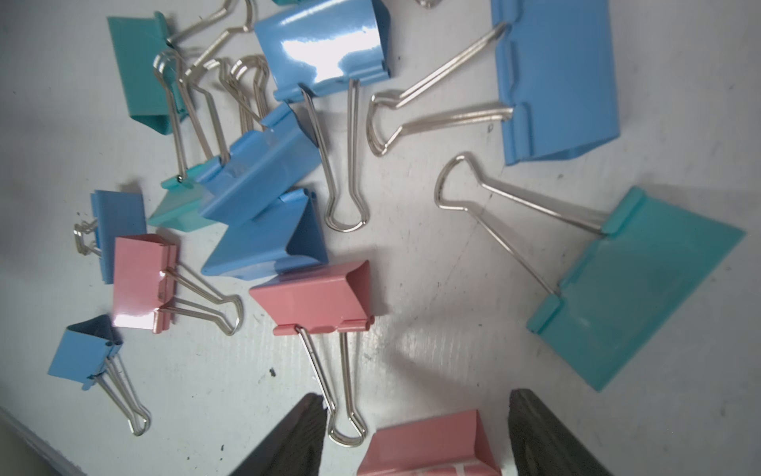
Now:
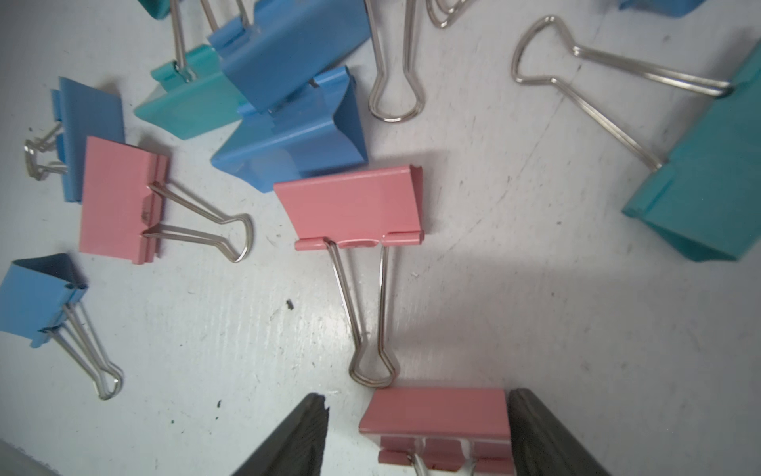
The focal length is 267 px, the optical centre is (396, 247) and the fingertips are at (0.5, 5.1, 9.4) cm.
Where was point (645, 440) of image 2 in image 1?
out of view
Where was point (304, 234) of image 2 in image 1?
[280, 322]
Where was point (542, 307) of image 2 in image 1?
[470, 394]
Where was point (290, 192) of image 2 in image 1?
[265, 294]
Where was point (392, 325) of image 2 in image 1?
[357, 394]
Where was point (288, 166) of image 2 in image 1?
[263, 268]
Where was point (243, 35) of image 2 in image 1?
[222, 172]
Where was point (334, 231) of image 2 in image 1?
[303, 319]
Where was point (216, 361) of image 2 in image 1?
[219, 413]
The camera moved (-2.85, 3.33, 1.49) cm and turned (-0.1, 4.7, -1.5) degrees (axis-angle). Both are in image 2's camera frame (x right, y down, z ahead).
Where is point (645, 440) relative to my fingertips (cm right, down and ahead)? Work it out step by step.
In image 1: out of view, so can't triangulate
Estimated depth ≈ 8.0 cm
Right of the camera ≈ 7.5 cm
Down from the camera ≈ 5.4 cm
Offset = (right, down, depth) − fingertips = (7.5, 5.4, 8.0) − (0.5, 5.1, 9.4) = (7.0, 0.3, -1.4) cm
Would the fingertips close on that exact spot? no
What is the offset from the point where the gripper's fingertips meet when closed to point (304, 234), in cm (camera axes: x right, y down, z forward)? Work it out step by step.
In image 1: (280, 322)
Lens distortion: small
Corrected for the turn = (280, 322) rotated by (0.1, -4.7, 1.5) degrees = (251, 321)
Disparity in y = 321 − 234 = 87 px
Pixels from centre = 321 − 247 = 74 px
Depth = (focal length × move down − pixels from centre × move ahead) ÷ disparity = (267 × 3.33 − 74 × 1.49) ÷ 87 = (889.11 − 110.26) ÷ 87 = 778.85 ÷ 87 = 9.0 cm
Right of the camera = (x − centre x) × depth ÷ focal length = (304 − 396) × 9.0 ÷ 267 = -3.1 cm
Down from the camera = (y − centre y) × depth ÷ focal length = (234 − 247) × 9.0 ÷ 267 = -0.4 cm
Offset = (right, down, depth) − fingertips = (-3.1, -0.4, 9.0) − (0.5, 5.1, 9.4) = (-3.6, -5.5, -0.4) cm
Would the fingertips close on that exact spot? no
